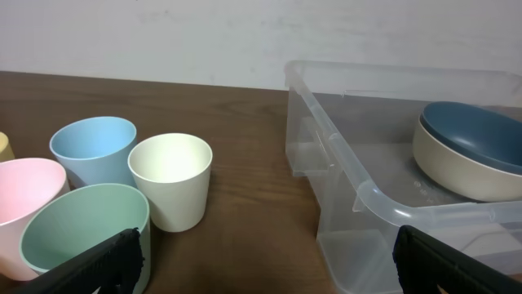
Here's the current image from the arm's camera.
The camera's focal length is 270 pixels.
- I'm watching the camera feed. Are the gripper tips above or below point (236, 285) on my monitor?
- above
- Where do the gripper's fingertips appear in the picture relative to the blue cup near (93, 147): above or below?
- below
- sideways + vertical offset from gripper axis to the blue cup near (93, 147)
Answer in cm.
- 19.1 cm left, then 5.8 cm down
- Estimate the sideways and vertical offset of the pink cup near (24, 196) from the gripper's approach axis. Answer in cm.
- 22.0 cm left, then 7.5 cm down
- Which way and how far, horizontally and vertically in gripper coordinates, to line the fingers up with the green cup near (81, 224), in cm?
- 14.9 cm left, then 8.1 cm down
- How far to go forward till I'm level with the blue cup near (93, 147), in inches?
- 7.7 in
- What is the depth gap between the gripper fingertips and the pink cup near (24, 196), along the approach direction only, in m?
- 0.126 m
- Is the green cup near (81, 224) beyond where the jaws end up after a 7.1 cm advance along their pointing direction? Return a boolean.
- true
